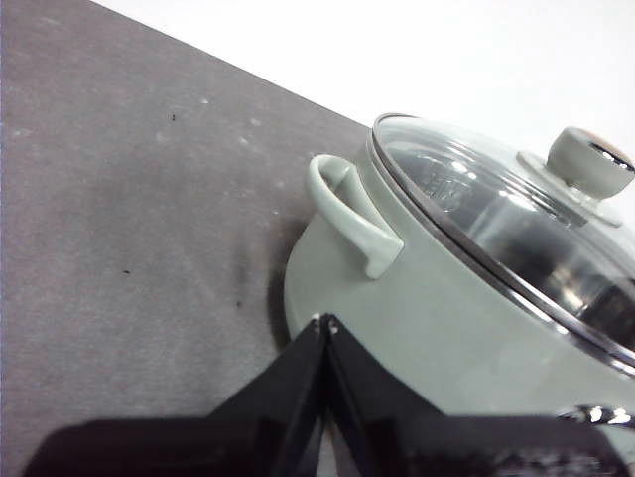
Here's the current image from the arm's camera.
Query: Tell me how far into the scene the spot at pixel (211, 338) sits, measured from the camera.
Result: Depth: 271 mm.
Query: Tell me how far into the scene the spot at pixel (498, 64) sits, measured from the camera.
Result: Depth: 792 mm.
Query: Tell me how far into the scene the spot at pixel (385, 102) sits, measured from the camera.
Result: Depth: 804 mm.
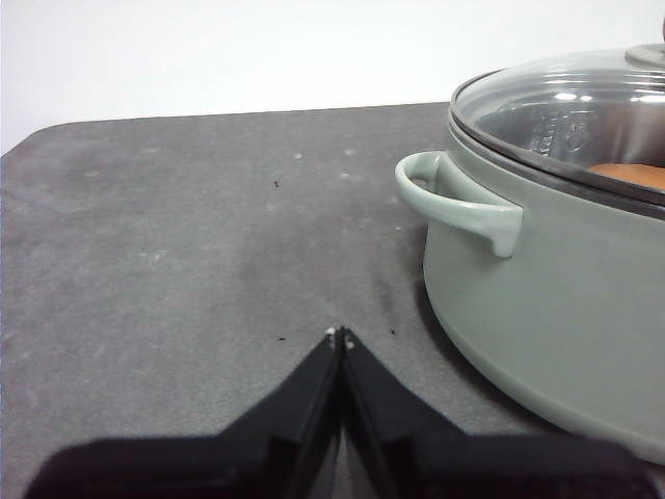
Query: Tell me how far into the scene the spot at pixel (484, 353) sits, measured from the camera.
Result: Depth: 241 mm.
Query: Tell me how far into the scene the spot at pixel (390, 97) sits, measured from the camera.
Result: Depth: 772 mm.
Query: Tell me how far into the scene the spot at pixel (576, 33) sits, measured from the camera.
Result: Depth: 760 mm.
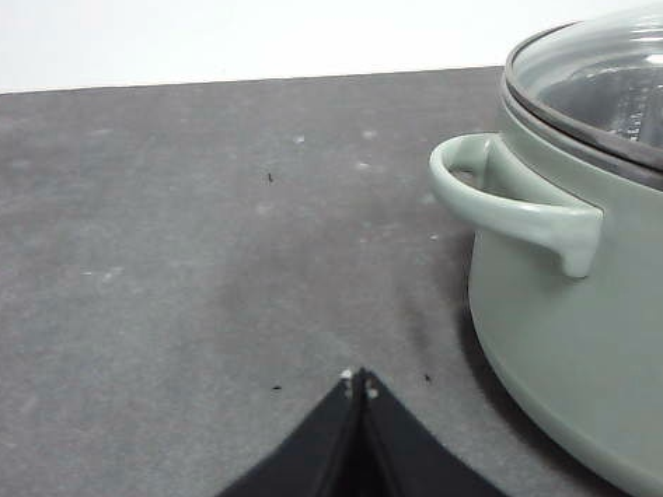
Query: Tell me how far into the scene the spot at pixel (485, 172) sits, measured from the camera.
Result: Depth: 247 mm.
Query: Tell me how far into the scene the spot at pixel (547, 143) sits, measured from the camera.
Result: Depth: 210 mm.
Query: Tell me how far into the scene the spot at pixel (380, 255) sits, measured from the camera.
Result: Depth: 404 mm.
